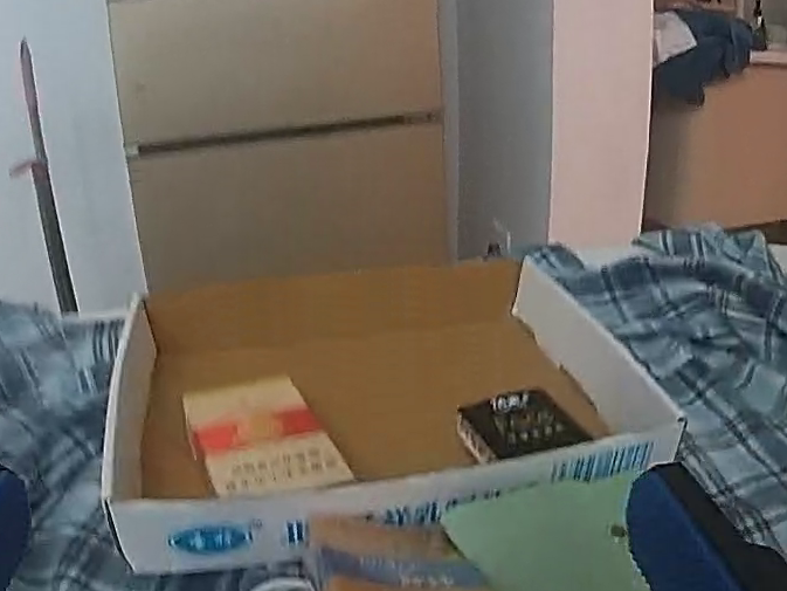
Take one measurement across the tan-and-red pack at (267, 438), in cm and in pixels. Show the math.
Physical size ≈ 5.8 cm
Endpoints: (193, 452), (323, 428)
Size in pixels = √((323 − 193)² + (452 − 428)²) = 132 px
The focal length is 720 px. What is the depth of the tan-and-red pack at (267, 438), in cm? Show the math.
Distance = focal length × physical size ÷ size in pixels = 720 × 5.8 ÷ 132 = 31.6 cm
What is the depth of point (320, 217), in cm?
118.8
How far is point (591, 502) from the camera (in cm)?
25.4
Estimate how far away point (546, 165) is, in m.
1.361
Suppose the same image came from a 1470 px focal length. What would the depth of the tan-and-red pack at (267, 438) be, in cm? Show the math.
Distance = focal length × physical size ÷ size in pixels = 1470 × 5.8 ÷ 132 = 64.6 cm
